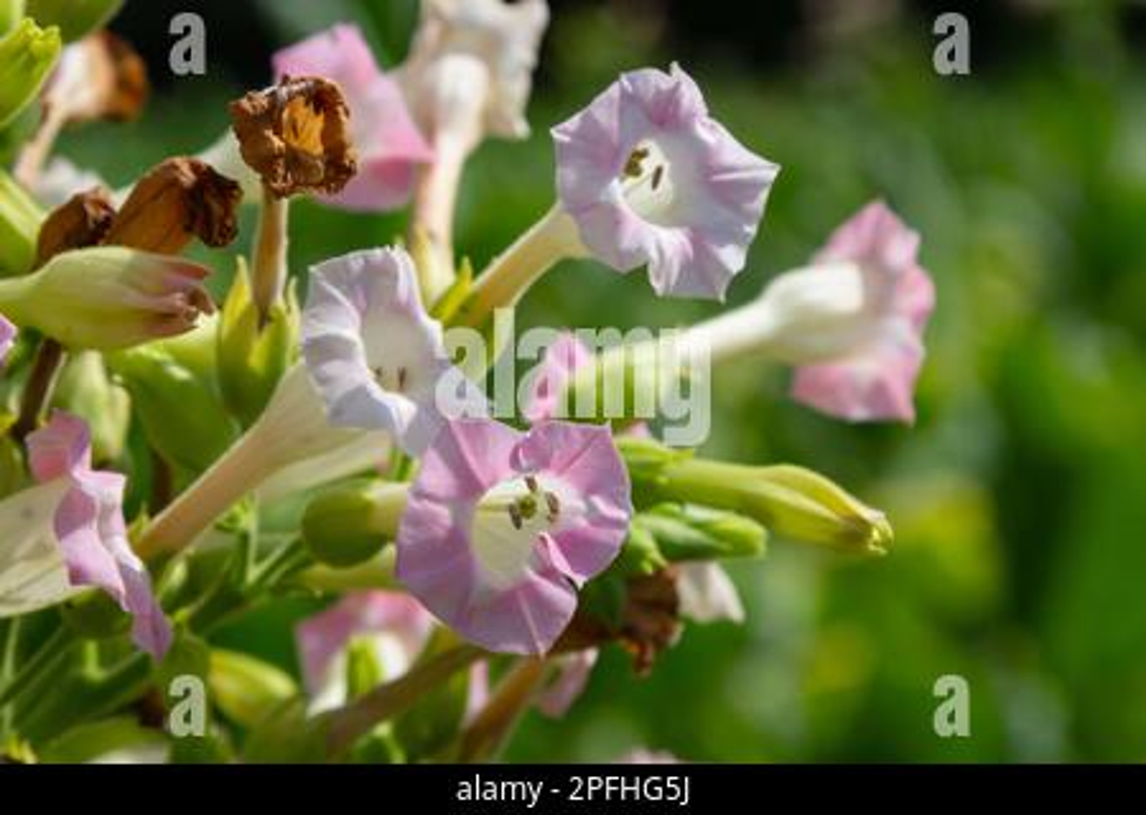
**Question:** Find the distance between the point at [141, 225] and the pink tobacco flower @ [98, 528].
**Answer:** 1.9 in

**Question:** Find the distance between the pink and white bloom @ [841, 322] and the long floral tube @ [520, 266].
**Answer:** 4.3 in

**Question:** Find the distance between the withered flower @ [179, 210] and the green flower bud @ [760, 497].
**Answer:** 4.0 in

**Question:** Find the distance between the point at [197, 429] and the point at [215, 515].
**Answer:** 0.8 in

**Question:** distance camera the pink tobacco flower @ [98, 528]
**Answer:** 21.7 in

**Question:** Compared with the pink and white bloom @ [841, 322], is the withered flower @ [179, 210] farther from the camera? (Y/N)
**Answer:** N

